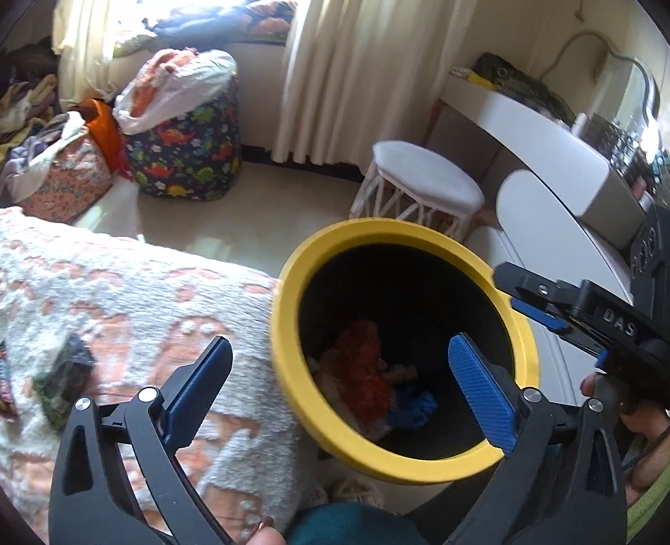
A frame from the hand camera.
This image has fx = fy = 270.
For the spot at (x=287, y=293) and the spot at (x=155, y=195), whose distance to the camera is larger? Reply in plain English.
=> The spot at (x=155, y=195) is the more distant one.
For this image, determine the depth of the spot at (x=372, y=38). Reply in plain English.
=> Roughly 743 mm.
Estimate the distance between the camera and the spot at (x=218, y=172). Reply in plain English.
=> Somewhere near 948 mm.
